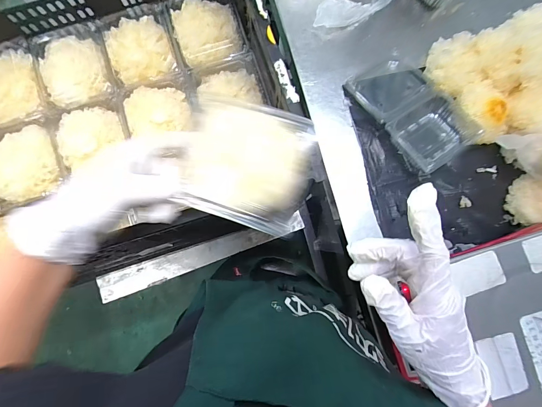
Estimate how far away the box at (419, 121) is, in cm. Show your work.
Edge pixels: (353, 79), (432, 172)
Physical span ≈ 22.9 cm
Span in the image = √((432 − 353)² + (172 − 79)²) = 122 px
Focal length ≈ 310 px
Depth = focal length × physical span ÷ span in the image = 310 × 22.9 ÷ 122 = 58.2 cm
